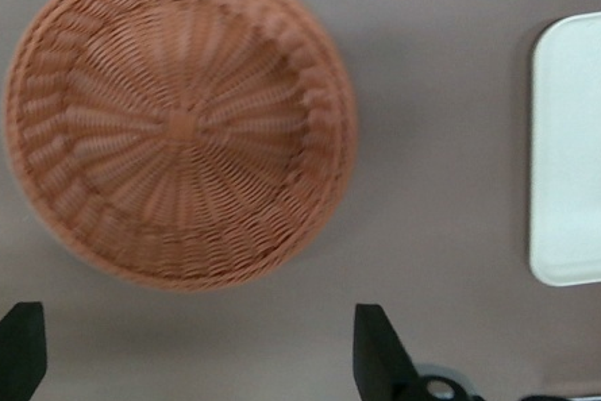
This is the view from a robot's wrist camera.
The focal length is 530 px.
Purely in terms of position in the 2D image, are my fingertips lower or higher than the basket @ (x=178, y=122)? Lower.
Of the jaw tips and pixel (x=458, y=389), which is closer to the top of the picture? The jaw tips.
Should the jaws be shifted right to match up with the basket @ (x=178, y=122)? No.
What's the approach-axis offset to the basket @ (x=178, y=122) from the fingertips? 315 mm.
